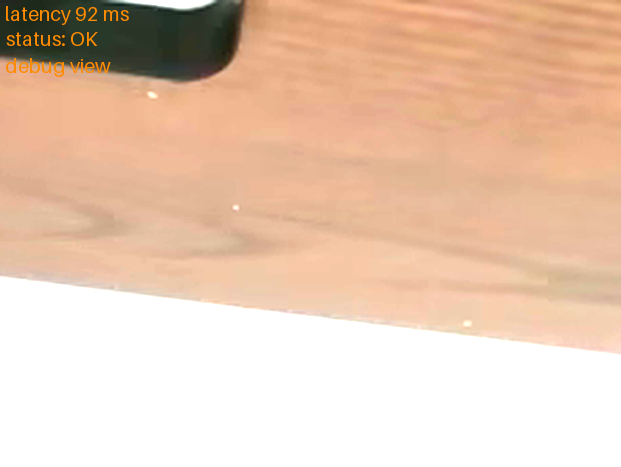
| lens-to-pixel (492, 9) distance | 0.342m |
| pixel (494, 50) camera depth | 0.363m |
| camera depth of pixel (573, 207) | 0.470m |
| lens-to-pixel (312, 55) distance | 0.371m |
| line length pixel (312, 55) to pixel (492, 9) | 0.074m |
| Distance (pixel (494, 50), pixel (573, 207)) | 0.136m |
